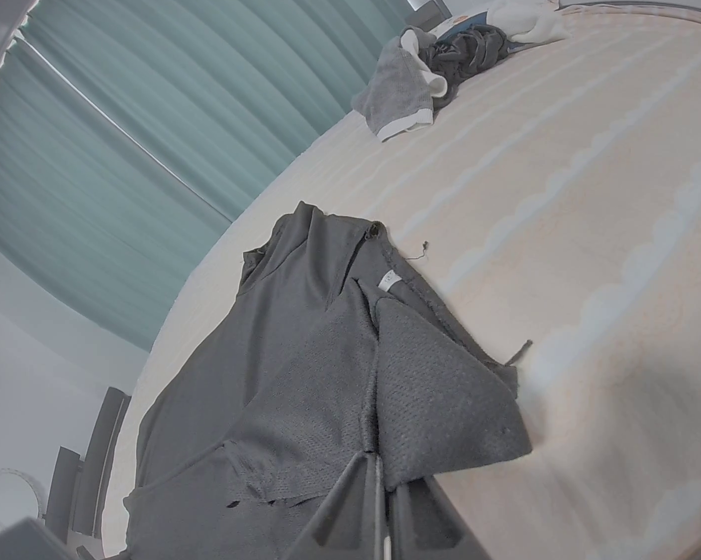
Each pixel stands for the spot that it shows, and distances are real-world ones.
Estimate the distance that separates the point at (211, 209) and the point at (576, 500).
~1913 mm.
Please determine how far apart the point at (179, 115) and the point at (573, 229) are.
~1852 mm.
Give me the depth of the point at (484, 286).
~128 mm.
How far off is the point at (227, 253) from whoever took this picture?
~792 mm.
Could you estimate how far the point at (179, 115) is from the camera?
~1244 mm.
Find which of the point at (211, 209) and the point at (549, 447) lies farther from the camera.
The point at (211, 209).
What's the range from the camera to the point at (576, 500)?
~45 mm.
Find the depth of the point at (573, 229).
~108 mm.
